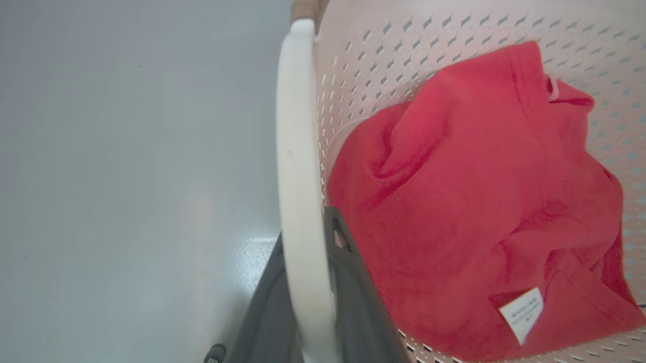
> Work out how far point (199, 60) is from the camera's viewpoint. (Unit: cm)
39.8 centimeters.
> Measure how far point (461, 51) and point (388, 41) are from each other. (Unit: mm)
57 millimeters.
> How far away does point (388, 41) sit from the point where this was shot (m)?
0.165 meters.
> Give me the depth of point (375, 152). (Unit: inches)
6.9 inches.
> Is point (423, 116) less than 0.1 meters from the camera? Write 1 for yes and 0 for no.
0
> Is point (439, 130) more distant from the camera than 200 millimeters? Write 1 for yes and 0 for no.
0
